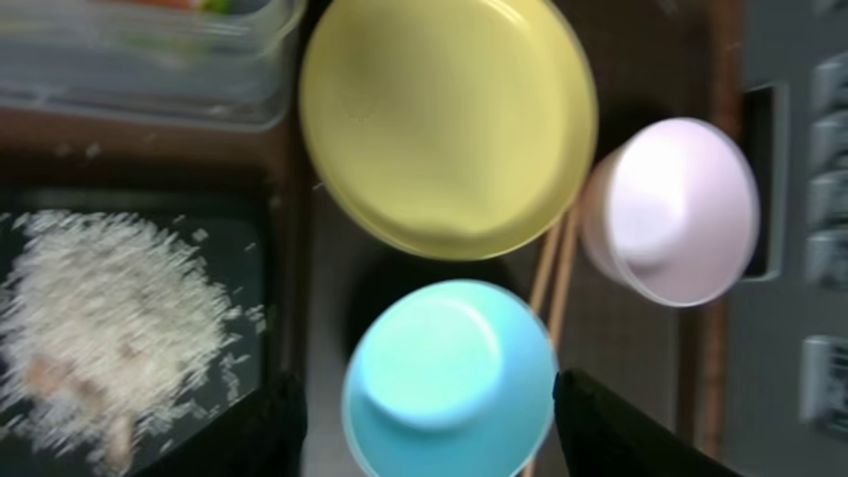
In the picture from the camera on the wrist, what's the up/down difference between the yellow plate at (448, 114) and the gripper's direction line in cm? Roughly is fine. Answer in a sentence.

Shift 2 cm up to line up.

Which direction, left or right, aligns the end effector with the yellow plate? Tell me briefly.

My answer: right.

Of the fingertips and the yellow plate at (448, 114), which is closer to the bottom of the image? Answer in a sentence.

The fingertips are closer to the bottom edge than the yellow plate at (448, 114).

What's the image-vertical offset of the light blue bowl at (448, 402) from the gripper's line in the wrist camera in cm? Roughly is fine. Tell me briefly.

About 14 cm down.

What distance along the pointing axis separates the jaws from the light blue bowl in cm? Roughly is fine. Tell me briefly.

13 cm.

